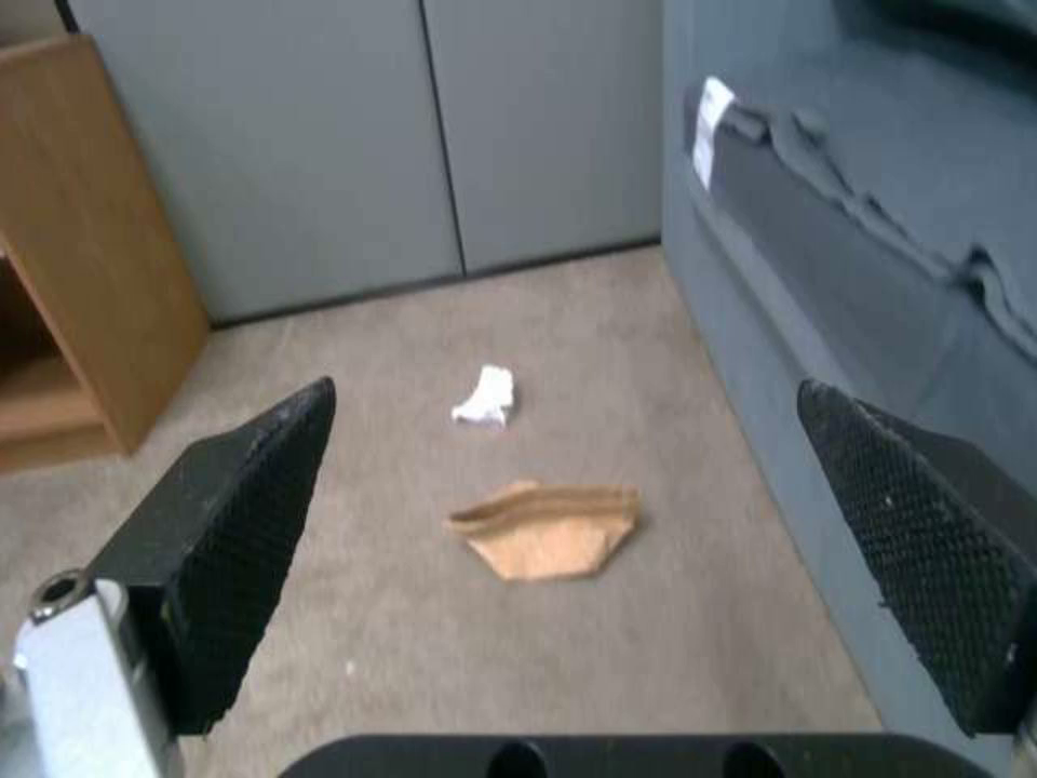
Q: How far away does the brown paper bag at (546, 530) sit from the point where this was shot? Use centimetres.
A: Looks like 61.9 centimetres.
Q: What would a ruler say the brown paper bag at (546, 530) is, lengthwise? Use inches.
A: 8.5 inches, roughly.
